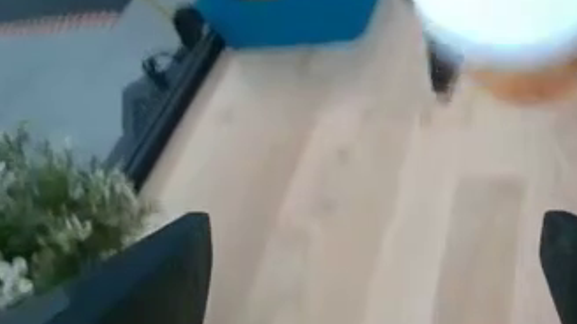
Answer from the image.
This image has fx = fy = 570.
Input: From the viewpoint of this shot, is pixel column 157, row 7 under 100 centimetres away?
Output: No
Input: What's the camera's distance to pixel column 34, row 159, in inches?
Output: 13.2 inches
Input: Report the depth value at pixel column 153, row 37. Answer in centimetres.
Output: 254.2 centimetres
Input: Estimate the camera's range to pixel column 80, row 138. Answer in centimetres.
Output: 224.4 centimetres
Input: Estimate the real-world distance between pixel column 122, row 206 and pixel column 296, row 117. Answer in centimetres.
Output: 23.7 centimetres
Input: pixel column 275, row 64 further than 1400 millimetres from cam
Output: No
